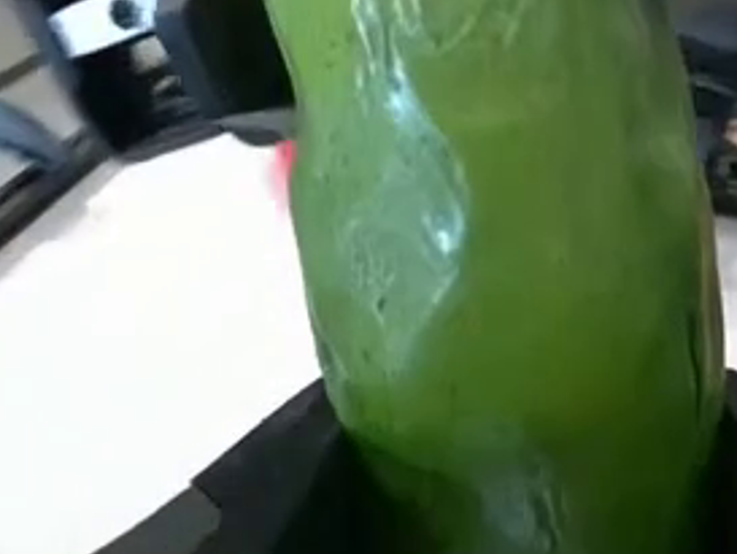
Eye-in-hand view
1. At what distance from the camera does the surface at (381, 325) appear?
It's 80 mm away.
2. What's the camera depth reading for the surface at (139, 109)?
Maybe 182 mm.
3. does the surface at (109, 352) sit closer to the lens than the surface at (595, 309) does
(Y/N)
N.
